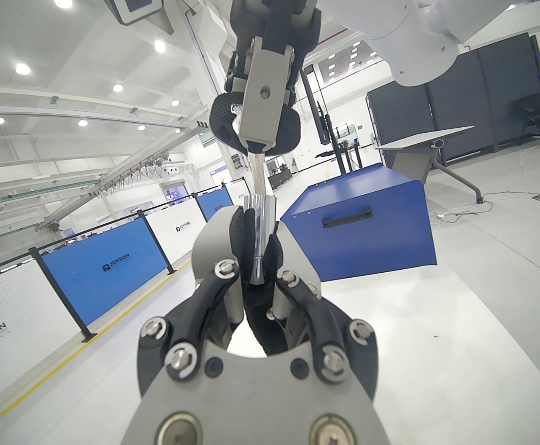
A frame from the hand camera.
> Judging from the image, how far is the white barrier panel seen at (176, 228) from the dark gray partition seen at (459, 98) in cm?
535.7 cm
